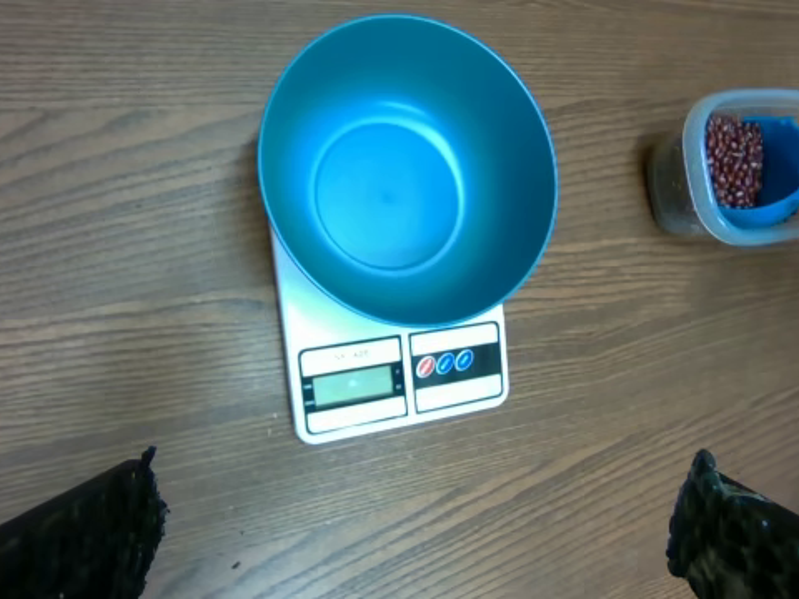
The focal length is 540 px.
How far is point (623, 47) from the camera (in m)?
0.468
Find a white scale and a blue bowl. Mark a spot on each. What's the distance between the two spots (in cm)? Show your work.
White scale: pixel (382, 376), depth ~ 35.6 cm
Blue bowl: pixel (408, 165), depth ~ 35.2 cm
Gap in the image plane ~ 13.9 cm
Depth gap = 35.6 - 35.2 = 0.4 cm
Distance = sqrt(gap in the image plane**2 + depth gap**2) = sqrt(13.9**2 + 0.4**2) = 13.9 cm
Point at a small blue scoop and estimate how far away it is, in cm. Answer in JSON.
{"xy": [793, 185], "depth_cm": 41.9}
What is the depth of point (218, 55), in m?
0.348
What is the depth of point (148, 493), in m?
0.093
